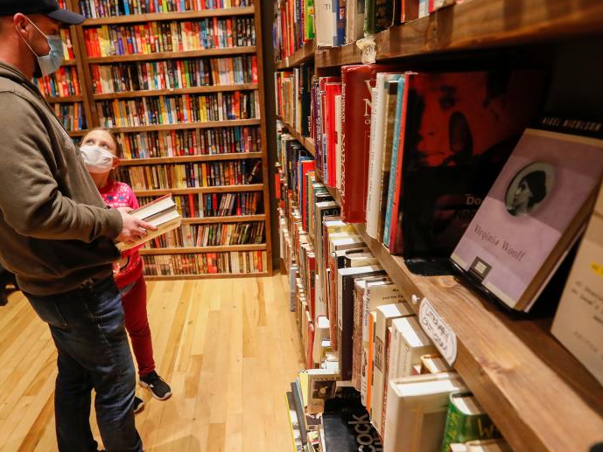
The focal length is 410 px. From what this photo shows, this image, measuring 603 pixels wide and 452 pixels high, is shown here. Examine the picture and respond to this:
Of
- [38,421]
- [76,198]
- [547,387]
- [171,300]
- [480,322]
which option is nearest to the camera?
[547,387]

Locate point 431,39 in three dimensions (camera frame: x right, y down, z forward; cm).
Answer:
(16, -23, 52)

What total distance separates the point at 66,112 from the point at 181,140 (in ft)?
2.96

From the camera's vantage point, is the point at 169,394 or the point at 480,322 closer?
the point at 480,322

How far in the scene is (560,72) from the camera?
2.07 ft

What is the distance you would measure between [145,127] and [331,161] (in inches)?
99.3

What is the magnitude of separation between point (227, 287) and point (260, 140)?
1208mm

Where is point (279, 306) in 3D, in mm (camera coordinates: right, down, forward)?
(-163, 582, 2896)

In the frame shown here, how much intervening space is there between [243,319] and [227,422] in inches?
36.6

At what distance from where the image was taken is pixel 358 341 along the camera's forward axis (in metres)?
0.84

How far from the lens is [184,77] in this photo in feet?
10.2

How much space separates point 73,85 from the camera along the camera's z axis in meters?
3.07

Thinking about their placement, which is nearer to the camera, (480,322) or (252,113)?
(480,322)

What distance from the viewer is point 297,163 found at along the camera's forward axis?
178 cm

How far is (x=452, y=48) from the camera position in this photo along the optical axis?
0.53 meters

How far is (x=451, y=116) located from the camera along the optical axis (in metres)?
0.60

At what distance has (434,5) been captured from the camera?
20.1 inches

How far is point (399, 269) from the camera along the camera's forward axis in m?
0.63

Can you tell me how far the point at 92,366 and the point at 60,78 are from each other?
2629 mm

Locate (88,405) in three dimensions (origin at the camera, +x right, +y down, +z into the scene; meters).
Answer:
(-0.81, 0.68, 1.47)

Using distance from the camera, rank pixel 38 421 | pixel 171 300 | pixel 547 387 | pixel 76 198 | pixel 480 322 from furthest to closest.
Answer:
pixel 171 300 > pixel 38 421 > pixel 76 198 > pixel 480 322 > pixel 547 387

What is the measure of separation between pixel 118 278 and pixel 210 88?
1.87 meters

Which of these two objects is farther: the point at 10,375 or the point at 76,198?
the point at 10,375
